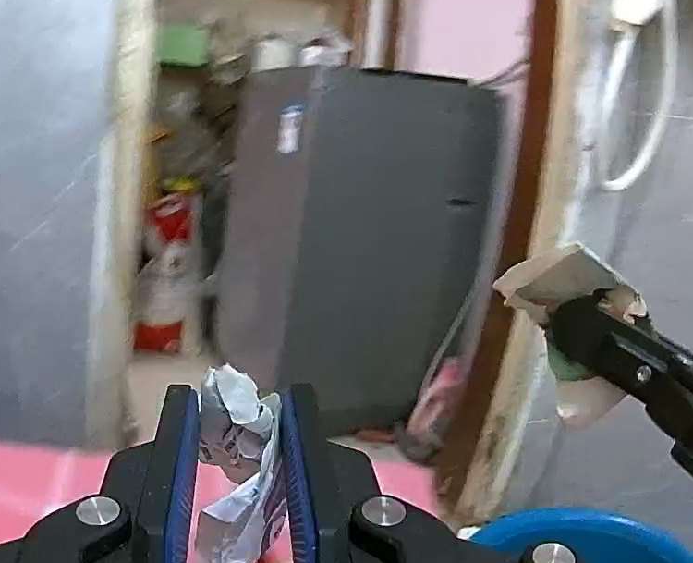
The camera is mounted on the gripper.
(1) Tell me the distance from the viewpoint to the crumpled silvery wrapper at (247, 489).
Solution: The crumpled silvery wrapper at (247, 489) sits about 116 mm away.
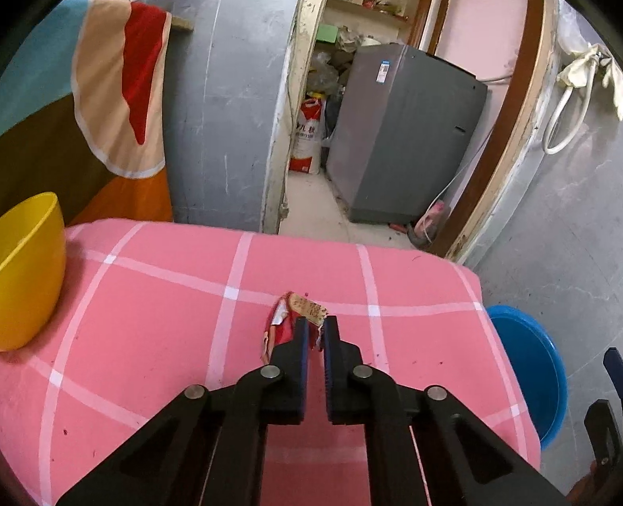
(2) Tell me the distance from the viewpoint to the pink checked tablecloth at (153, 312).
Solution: The pink checked tablecloth at (153, 312) sits about 131 mm away.
